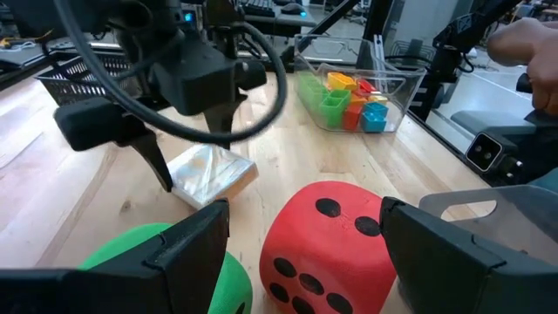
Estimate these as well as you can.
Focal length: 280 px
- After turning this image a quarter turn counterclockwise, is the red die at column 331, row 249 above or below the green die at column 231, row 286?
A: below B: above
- B
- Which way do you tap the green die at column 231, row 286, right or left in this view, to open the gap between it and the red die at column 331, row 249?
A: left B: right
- A
